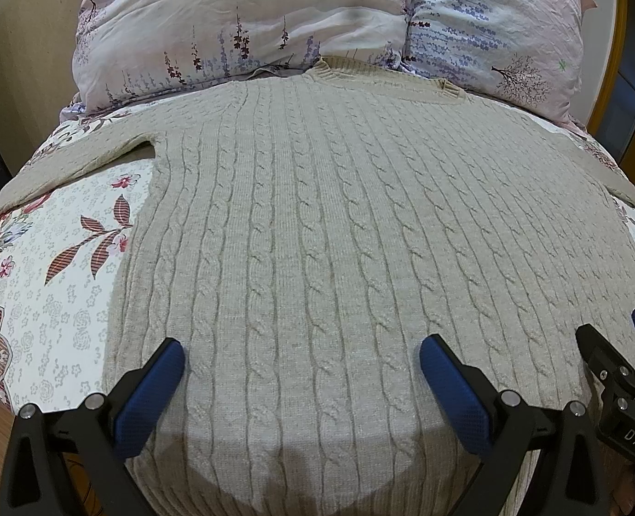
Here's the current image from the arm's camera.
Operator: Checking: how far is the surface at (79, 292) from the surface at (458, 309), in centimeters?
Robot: 21.5 cm
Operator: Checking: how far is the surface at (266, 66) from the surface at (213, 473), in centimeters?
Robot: 44.1 cm
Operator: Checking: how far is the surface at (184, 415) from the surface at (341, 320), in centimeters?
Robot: 8.0 cm
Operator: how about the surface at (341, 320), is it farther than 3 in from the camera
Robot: yep
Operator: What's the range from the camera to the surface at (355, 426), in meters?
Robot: 0.095 m
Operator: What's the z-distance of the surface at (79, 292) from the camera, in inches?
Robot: 5.0 in
